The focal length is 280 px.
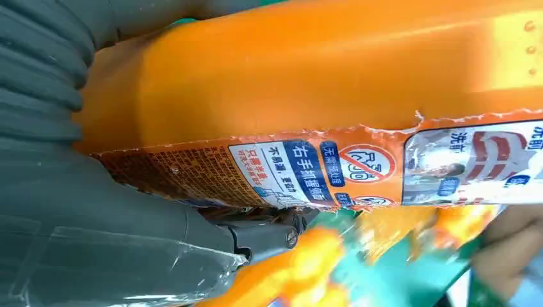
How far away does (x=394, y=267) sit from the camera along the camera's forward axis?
0.49 m

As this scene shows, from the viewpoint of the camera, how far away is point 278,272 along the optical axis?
27.5 cm

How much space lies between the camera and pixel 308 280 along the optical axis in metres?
0.29

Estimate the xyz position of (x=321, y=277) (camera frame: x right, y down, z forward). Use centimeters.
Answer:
(5.3, 13.2, 29.8)

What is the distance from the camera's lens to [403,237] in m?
0.47

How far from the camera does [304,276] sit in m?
0.28

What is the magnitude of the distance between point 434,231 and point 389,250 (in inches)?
3.02

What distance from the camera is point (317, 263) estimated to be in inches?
11.55

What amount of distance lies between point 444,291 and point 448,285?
0.056 feet

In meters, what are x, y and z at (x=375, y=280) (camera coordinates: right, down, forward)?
(0.178, 0.214, 0.472)

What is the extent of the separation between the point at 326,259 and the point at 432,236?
9.68 inches

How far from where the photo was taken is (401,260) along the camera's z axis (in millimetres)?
498

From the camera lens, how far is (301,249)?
0.961 feet

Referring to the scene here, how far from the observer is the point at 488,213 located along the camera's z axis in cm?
42.5

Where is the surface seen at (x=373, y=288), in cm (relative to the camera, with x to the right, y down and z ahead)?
(17.7, 23.2, 47.8)
